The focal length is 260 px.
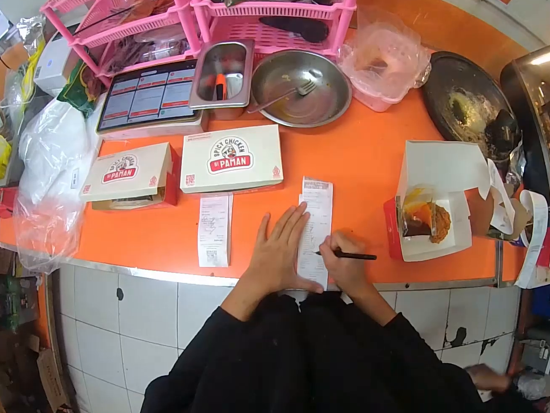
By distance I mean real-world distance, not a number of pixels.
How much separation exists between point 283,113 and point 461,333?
5.531ft

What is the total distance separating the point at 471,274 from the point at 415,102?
1.404 feet

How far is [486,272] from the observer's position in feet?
1.49

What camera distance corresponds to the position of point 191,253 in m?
0.47

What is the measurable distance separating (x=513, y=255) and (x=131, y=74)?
3.504ft

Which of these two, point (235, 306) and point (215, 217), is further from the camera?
point (215, 217)

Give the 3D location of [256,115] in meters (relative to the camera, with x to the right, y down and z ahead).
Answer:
(-0.041, -0.193, 0.526)

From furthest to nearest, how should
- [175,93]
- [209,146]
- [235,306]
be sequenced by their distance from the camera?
[175,93]
[209,146]
[235,306]

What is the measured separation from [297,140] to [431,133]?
0.33 metres

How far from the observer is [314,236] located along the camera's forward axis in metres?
0.47

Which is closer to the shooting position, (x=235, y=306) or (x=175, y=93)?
(x=235, y=306)

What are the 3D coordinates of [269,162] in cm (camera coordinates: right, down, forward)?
(-1.0, -7.3, 42.9)

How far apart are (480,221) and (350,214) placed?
0.34m

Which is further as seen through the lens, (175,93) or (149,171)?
(175,93)

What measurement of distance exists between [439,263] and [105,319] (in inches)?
66.43

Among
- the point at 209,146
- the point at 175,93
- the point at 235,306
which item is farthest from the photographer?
the point at 175,93

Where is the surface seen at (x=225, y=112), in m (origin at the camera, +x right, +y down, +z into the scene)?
(-0.105, -0.197, 0.514)

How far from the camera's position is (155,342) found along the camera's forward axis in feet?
3.98

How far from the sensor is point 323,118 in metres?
0.50

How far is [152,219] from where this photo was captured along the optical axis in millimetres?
473

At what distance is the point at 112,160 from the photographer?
1.402ft

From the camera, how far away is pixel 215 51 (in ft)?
1.53

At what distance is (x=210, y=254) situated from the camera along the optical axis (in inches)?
17.80
